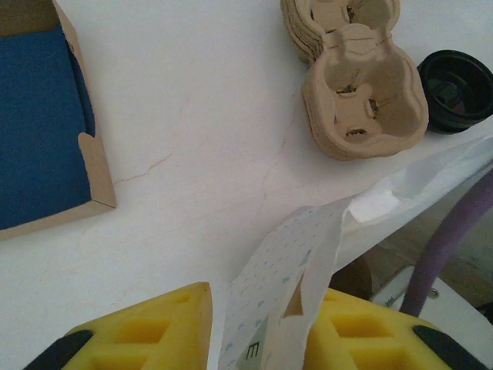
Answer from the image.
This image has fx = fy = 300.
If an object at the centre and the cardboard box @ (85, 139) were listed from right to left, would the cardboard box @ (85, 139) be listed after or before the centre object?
after
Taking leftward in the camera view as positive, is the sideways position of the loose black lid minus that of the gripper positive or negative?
negative
